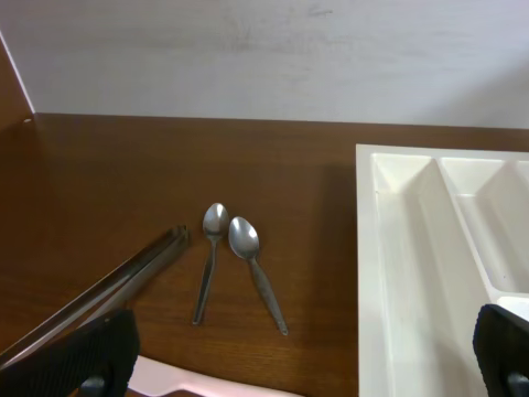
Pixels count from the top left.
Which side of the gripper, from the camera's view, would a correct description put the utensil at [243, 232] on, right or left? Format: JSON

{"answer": "left"}

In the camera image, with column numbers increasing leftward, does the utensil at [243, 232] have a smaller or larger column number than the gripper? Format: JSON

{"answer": "larger"}

